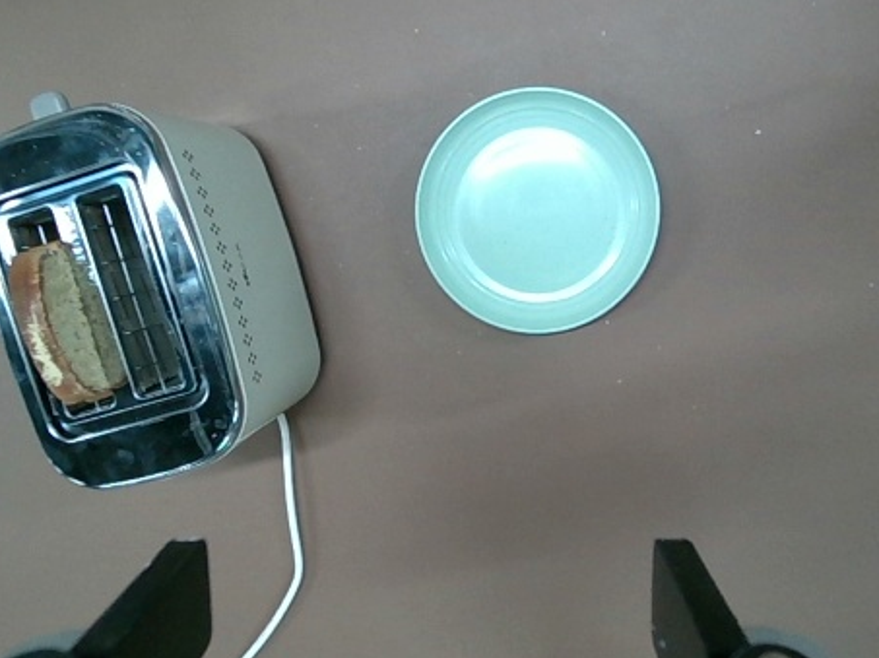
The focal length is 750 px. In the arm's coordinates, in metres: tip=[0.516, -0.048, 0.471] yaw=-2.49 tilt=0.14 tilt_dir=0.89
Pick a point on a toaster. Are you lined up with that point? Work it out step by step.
Toaster: pixel (162, 204)
Where the gripper would land: (545, 275)
Offset right in the image ~ -0.235 m
Offset up in the image ~ 0.071 m
Image right, in the arm's axes = (cos(yaw), sin(yaw)) = (cos(-2.49), sin(-2.49)) = (-0.795, -0.606)
Image up, in the arm's axes = (-sin(yaw), cos(yaw)) = (0.606, -0.795)
Move = offset right * image right + offset up * image up = -0.235 * (-0.795, -0.606) + 0.071 * (0.606, -0.795) = (0.230, 0.086) m
Target = tip + move = (0.516, -0.048) + (0.230, 0.086) = (0.746, 0.038) m
Length of the move = sqrt(0.230**2 + 0.086**2) = 0.246 m
Lined up (within 0.02 m)? 0.246 >= 0.02, so no
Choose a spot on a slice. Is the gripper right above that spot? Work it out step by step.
Slice: pixel (59, 311)
Where the gripper would land: (545, 275)
Offset right in the image ~ -0.290 m
Offset up in the image ~ 0.007 m (as if seen from straight overhead; perspective puts the point's pixel below the landing spot)
Image right, in the arm's axes = (cos(yaw), sin(yaw)) = (cos(-2.49), sin(-2.49)) = (-0.795, -0.606)
Image up, in the arm's axes = (-sin(yaw), cos(yaw)) = (0.606, -0.795)
Move = offset right * image right + offset up * image up = -0.290 * (-0.795, -0.606) + 0.007 * (0.606, -0.795) = (0.235, 0.170) m
Target = tip + move = (0.516, -0.048) + (0.235, 0.170) = (0.751, 0.122) m
Length of the move = sqrt(0.235**2 + 0.170**2) = 0.290 m
Lined up (within 0.02 m)? 0.290 >= 0.02, so no
